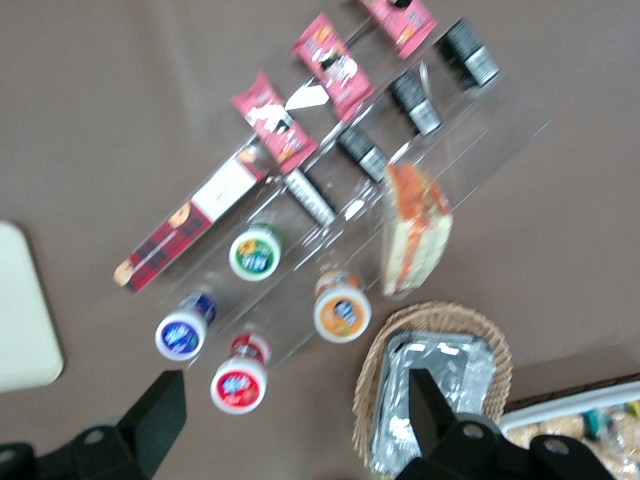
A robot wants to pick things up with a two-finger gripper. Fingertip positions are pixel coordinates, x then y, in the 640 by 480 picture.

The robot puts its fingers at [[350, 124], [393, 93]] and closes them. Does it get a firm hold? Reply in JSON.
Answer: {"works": false, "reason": "finger_hits_object"}

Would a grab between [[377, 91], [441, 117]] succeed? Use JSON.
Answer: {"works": true}

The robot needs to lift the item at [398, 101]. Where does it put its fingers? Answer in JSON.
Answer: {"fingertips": [[407, 68], [416, 144]]}

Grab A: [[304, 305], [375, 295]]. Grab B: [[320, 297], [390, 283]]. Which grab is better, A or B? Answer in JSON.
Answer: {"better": "A", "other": "finger_hits_object"}

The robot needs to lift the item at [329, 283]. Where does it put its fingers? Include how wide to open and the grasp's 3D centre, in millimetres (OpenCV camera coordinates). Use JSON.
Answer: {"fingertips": [[305, 313], [375, 298]], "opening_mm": 76, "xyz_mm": [17, 70, 409]}

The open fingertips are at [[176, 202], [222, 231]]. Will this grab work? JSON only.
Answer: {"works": true}

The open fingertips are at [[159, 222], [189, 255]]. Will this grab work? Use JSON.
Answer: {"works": true}

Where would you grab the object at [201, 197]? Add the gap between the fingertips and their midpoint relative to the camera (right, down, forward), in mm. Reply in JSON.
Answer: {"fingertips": [[178, 202], [212, 238]], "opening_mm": 63, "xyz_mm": [-169, -26, 504]}

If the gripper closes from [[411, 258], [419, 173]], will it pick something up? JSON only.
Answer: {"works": false, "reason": "slips"}

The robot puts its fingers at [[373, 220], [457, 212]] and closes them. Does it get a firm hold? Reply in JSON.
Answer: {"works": true}

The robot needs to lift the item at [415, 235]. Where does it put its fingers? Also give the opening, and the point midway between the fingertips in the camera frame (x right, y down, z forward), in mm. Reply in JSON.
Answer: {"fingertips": [[376, 224], [452, 198]], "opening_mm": 77, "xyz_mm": [87, -28, 372]}

